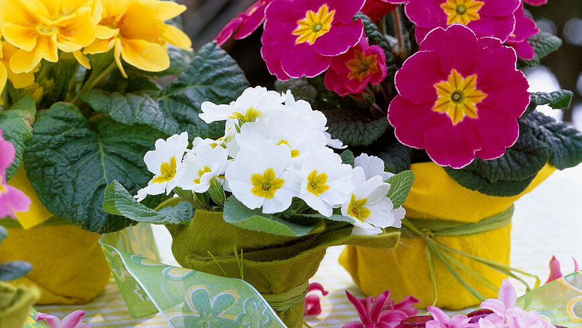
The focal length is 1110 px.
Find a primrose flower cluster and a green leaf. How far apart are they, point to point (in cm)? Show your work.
Primrose flower cluster: pixel (447, 35), depth ≈ 58.3 cm
Green leaf: pixel (85, 164), depth ≈ 63.1 cm
Gap in the image plane ≈ 20.8 cm
Depth gap = 63.1 - 58.3 = 4.8 cm
Total distance = sqrt(gap in the image plane^2 + depth gap^2) = sqrt(20.8^2 + 4.8^2) = 21.3 cm
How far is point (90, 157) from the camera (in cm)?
63.7
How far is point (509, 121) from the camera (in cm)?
58.1
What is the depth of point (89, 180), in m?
0.62
